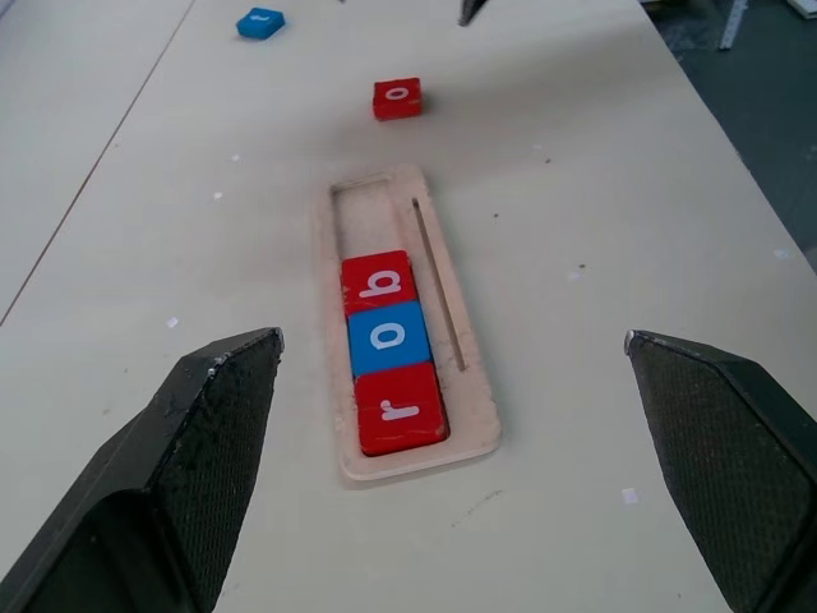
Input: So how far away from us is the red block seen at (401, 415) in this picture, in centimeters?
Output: Roughly 17.5 cm from the viewpoint.
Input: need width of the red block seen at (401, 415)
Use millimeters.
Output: Approximately 30 mm.
